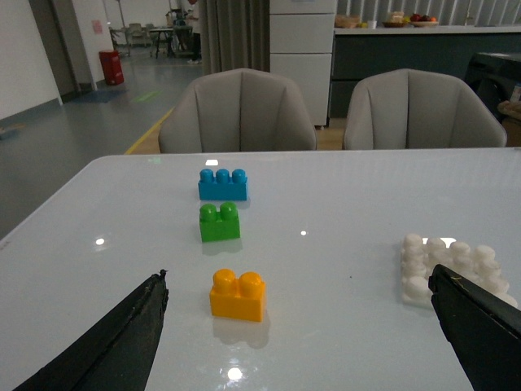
Input: Quick one: lateral offset from the jaws to the block near (238, 295)? I need it in centimetres. Roughly is fine.
Output: left by 4 centimeters
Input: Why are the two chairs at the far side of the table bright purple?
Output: The two chairs aren't purple; they are a greyish beige.
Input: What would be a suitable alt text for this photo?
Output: Knobbly colored pieces sit on a shiny white table between two dark gripper fingers, with chairs behind.
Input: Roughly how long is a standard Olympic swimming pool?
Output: An Olympic swimming pool is 50 metres long.
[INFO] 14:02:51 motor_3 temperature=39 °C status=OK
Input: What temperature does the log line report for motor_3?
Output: 39 °C
Input: how far in front of the tool tip is the block near (238, 295), along the approach
I need it in centimetres. Roughly is fine.
Output: 20 centimeters
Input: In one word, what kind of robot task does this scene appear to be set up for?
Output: Manipulation
